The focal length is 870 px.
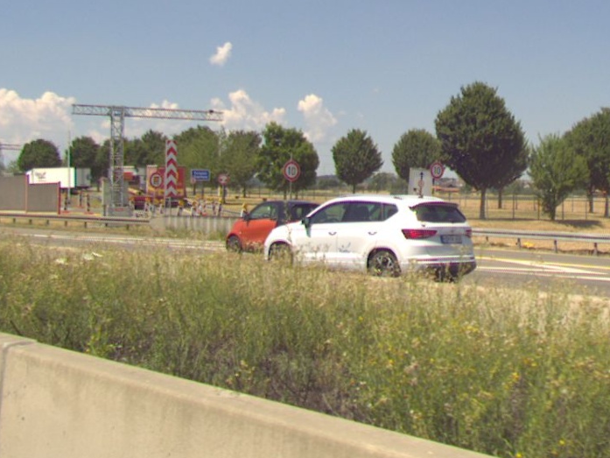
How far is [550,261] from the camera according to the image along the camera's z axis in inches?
163

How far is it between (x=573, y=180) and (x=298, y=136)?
75.0ft

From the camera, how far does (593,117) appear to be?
2863 inches

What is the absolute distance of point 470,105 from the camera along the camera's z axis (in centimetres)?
6531

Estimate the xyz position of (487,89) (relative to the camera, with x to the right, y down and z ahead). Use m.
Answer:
(14.34, -10.58, 66.78)

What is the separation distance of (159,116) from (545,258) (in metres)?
49.9

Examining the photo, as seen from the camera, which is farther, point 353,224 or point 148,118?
point 148,118

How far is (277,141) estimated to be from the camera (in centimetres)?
7400

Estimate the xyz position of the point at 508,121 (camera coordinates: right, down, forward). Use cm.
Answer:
(1562, -796, 6532)

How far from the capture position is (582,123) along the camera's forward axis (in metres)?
73.7

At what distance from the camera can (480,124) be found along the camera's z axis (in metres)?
64.3

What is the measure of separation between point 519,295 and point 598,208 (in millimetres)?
59609

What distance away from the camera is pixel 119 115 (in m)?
51.7

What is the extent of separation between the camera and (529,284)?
659 inches

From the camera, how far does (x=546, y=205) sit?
66.2 meters

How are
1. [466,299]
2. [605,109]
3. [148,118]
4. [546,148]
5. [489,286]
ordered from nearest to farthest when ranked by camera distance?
1. [466,299]
2. [489,286]
3. [148,118]
4. [546,148]
5. [605,109]

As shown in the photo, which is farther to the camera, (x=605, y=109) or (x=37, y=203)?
(x=605, y=109)

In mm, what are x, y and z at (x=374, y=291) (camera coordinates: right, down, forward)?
(1188, 1021, 14866)

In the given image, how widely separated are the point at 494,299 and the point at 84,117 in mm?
41402

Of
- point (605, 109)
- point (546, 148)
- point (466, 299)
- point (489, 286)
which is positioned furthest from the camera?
point (605, 109)

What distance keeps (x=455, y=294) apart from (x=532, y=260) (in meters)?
10.5

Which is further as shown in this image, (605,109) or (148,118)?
(605,109)

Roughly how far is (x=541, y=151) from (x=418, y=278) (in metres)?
54.6
